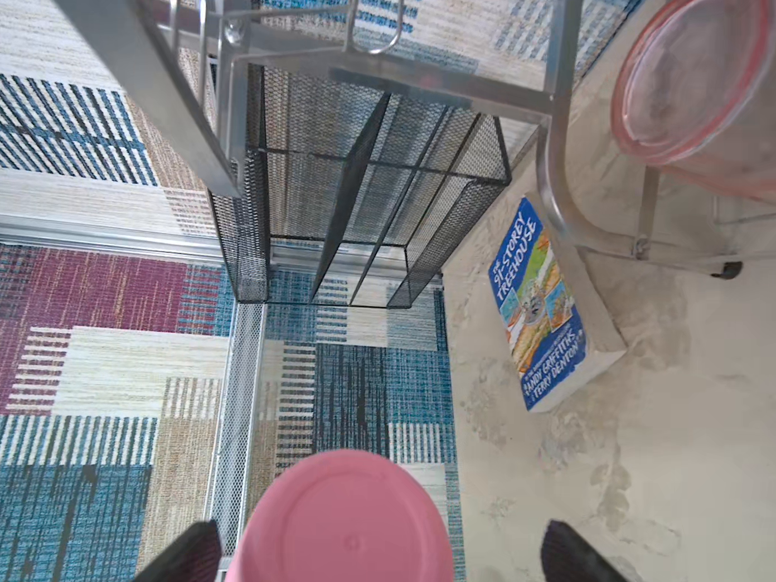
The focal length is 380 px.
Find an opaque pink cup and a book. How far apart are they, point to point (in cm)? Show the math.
Opaque pink cup: pixel (338, 581), depth ≈ 9.6 cm
Book: pixel (565, 342), depth ≈ 36.6 cm
Offset across the image ≈ 19.7 cm
Depth offset = 36.6 − 9.6 = 27.0 cm
Total distance = √(offset across the image² + depth offset²) = √(19.7² + 27.0²) = 33.4 cm
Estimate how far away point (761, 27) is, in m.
0.13
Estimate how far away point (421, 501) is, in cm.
11.4
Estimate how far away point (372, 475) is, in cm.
11.6
